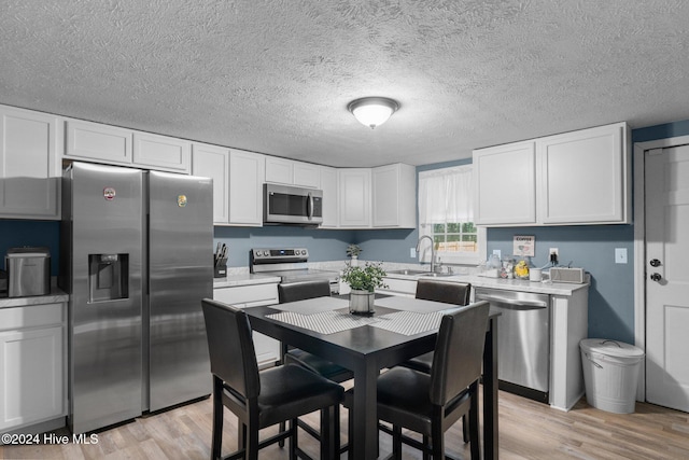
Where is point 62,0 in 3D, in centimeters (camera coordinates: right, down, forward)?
(-105, -85, 143)

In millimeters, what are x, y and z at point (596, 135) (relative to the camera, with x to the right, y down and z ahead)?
(1937, -727, 2953)

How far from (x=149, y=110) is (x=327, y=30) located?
1.61 metres

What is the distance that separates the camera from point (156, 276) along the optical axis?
2.76 meters

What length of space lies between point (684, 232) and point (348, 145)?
2.74 m

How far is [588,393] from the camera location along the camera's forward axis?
115 inches

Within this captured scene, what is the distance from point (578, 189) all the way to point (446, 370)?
228 centimetres

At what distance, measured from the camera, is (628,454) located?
225cm

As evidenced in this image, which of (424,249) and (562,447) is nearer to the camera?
(562,447)

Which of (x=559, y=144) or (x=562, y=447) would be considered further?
(x=559, y=144)

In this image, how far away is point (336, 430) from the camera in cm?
199

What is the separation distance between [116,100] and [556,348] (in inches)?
138

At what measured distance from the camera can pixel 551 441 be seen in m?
2.39

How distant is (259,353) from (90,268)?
1.66m

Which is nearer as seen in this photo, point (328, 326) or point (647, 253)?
point (328, 326)

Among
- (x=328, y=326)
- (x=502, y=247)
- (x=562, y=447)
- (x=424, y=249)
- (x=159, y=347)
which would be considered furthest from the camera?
(x=424, y=249)

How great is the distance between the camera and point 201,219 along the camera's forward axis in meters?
2.98

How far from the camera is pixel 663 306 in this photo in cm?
294

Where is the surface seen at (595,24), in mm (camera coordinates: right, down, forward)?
(1032, -844, 1581)

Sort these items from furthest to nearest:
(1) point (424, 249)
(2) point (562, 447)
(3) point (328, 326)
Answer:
(1) point (424, 249) → (2) point (562, 447) → (3) point (328, 326)

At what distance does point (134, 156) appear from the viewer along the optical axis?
3.04 metres

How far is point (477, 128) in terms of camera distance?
3.07m

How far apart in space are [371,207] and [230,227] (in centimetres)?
168
